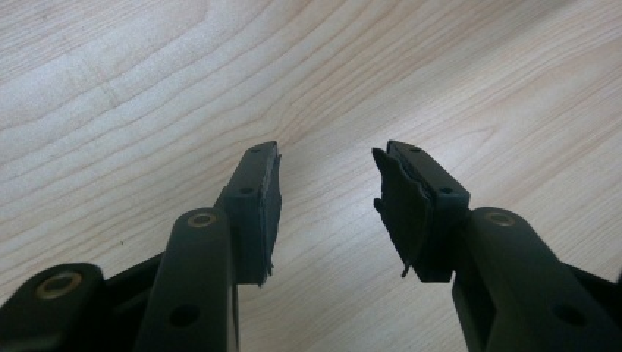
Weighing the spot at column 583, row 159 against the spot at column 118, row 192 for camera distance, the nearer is the spot at column 118, row 192.
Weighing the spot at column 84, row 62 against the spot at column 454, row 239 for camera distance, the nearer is the spot at column 454, row 239.
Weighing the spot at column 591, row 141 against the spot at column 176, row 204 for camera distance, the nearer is the spot at column 176, row 204.
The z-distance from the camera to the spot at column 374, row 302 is 16.2 cm.
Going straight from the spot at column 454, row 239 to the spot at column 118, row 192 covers 14.0 cm.
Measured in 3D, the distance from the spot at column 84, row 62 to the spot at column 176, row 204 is 7.7 cm.
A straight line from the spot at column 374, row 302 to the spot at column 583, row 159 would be 14.7 cm long.
